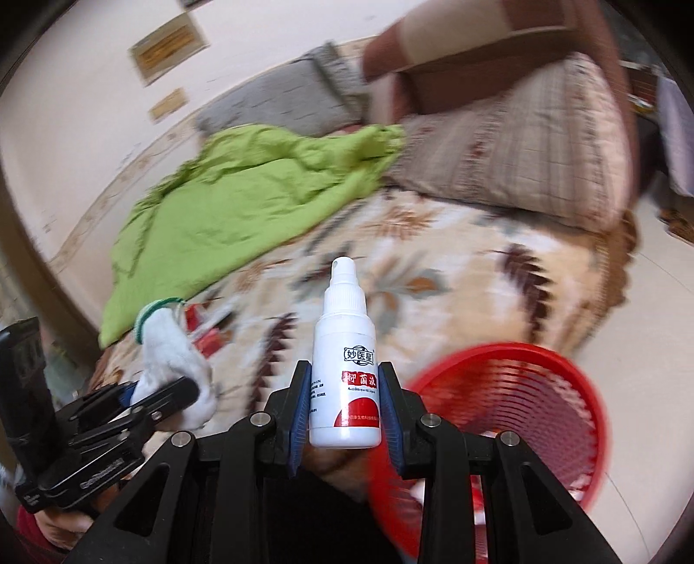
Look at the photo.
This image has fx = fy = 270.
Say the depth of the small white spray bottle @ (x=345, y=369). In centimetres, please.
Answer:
10.4
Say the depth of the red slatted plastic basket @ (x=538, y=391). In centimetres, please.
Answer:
19.5
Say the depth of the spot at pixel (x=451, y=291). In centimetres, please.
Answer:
30.7
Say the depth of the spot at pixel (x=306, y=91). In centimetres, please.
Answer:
75.3
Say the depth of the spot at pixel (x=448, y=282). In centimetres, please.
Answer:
31.9
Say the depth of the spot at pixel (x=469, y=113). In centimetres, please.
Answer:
47.8
